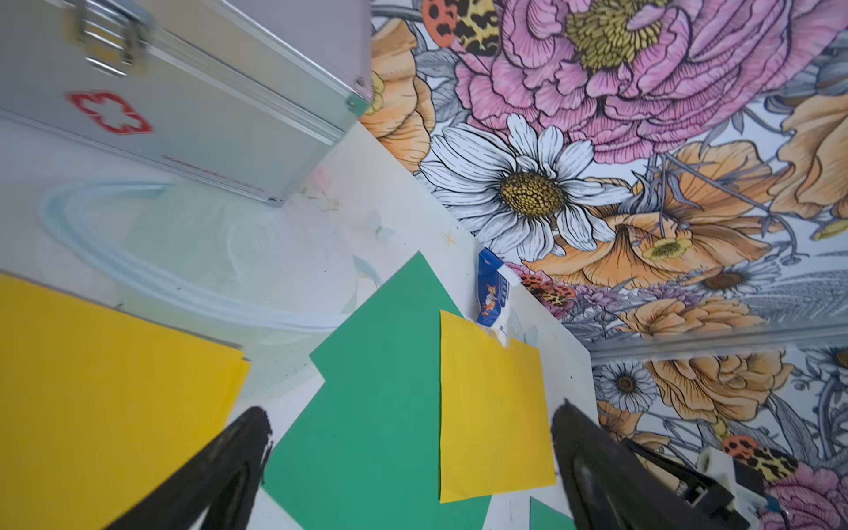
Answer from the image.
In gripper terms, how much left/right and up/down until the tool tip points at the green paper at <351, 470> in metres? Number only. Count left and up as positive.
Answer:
[+0.058, -0.199]
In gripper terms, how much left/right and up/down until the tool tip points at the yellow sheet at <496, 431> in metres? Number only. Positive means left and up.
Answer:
[-0.118, -0.320]
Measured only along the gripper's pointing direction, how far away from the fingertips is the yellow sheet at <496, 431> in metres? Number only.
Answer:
0.216
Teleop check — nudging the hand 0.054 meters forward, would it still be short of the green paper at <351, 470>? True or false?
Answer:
True.
